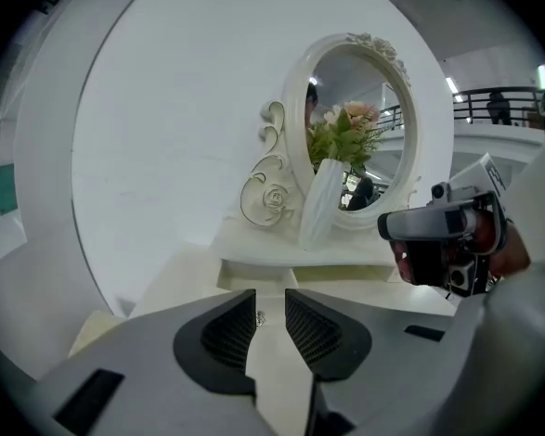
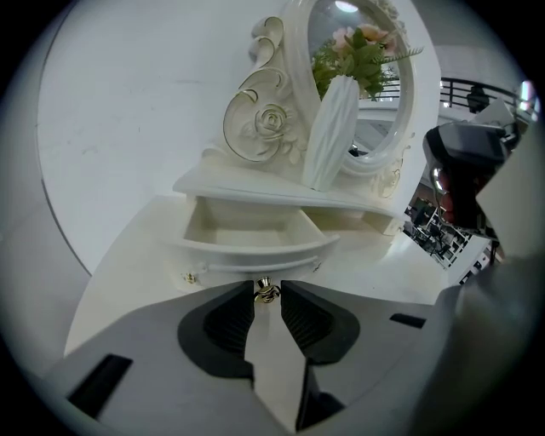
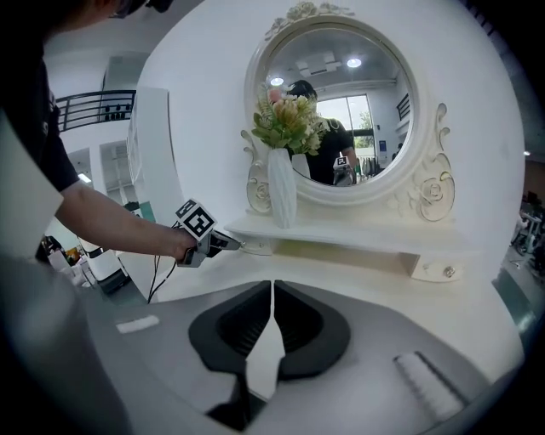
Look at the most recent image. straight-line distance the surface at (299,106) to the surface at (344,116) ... 149 mm
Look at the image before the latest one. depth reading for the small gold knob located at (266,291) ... 103 mm
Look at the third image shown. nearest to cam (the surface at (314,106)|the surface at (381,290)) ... the surface at (381,290)
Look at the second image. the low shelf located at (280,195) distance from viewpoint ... 155 mm
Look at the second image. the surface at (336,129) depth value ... 162 mm
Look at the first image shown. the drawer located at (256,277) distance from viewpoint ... 287 mm
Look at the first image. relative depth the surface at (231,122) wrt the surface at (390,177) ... -128 mm
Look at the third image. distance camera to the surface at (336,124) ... 301 mm
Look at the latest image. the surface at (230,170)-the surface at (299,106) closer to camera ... the surface at (299,106)
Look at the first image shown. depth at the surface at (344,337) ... 48 mm
